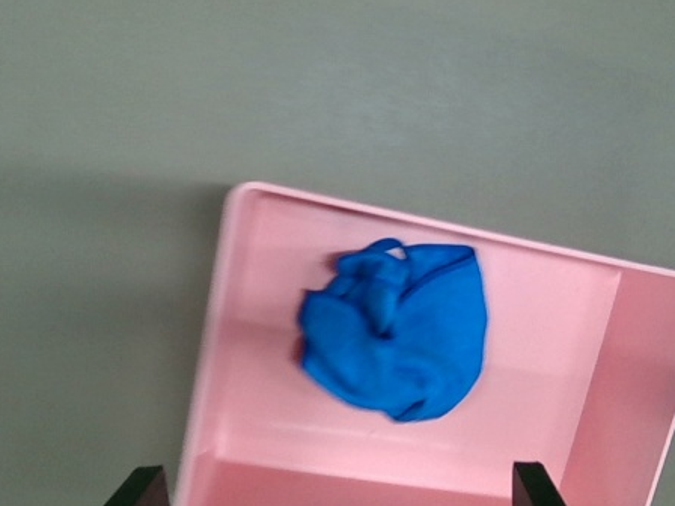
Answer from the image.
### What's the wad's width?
Maybe 147 millimetres.

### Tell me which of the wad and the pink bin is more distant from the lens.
It would be the pink bin.

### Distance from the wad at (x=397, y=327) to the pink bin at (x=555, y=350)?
The distance is about 155 millimetres.

